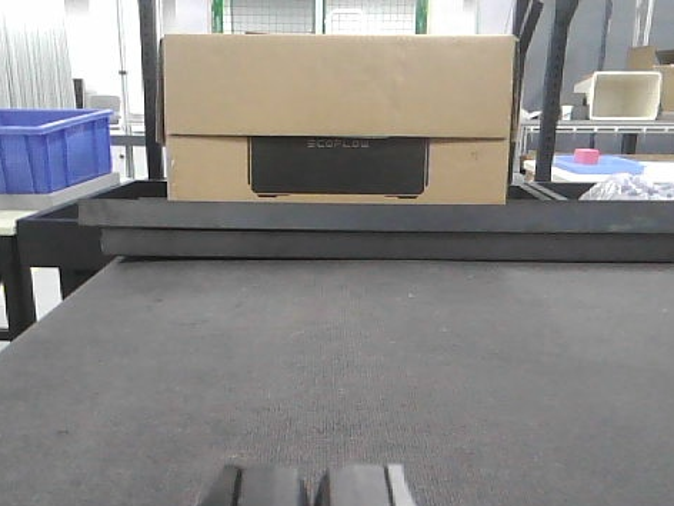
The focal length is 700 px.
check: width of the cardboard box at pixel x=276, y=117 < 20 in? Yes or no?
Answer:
Yes
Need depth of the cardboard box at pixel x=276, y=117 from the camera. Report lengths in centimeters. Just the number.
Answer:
91.2
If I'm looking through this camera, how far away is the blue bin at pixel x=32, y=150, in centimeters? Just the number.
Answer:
142.4
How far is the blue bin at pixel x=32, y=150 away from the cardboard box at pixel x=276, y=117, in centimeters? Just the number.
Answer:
72.5
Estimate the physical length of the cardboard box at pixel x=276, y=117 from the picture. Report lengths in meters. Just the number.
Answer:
0.451
